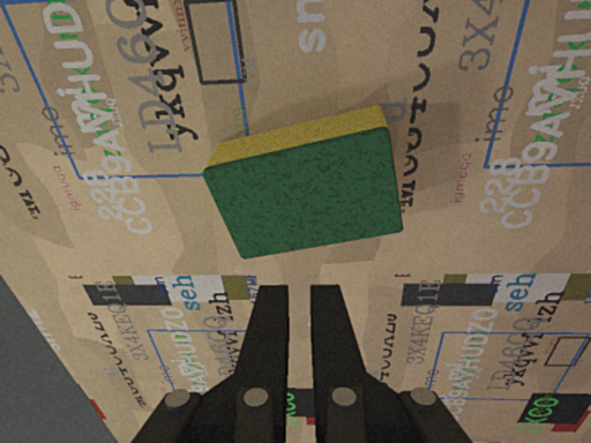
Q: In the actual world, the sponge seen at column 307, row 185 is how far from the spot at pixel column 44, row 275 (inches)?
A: Estimated: 10.2 in.
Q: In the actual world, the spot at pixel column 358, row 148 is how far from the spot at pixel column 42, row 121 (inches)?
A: Estimated: 8.0 in.
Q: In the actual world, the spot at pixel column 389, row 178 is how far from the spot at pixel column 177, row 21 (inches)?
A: Estimated: 5.6 in.
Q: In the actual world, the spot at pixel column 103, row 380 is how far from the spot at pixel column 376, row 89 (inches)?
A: Estimated: 16.3 in.
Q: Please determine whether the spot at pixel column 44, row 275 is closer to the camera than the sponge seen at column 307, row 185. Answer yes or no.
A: No.
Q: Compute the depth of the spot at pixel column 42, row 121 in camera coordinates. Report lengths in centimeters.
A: About 24.7 cm.
